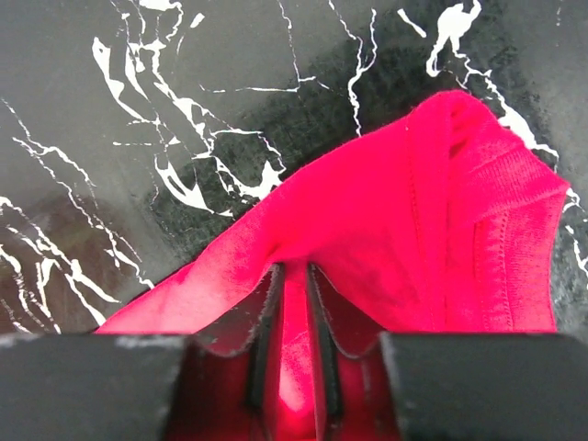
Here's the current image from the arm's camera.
So how far away from us is the spot at 275,290 in this picture? Answer: 112 millimeters
In this image, which is closer: the spot at 161,120 or the spot at 537,41? Answer: The spot at 537,41
If I drew a straight line from the spot at 275,290 to the spot at 412,347, how long would it be? Answer: 81 millimeters
distance from camera to the spot at 146,255? Answer: 174 millimeters
So how much further back is the spot at 298,16 than the spot at 412,347, then? Answer: 85 millimeters
At what distance from the camera does the spot at 420,43 appear? Answer: 112 millimeters
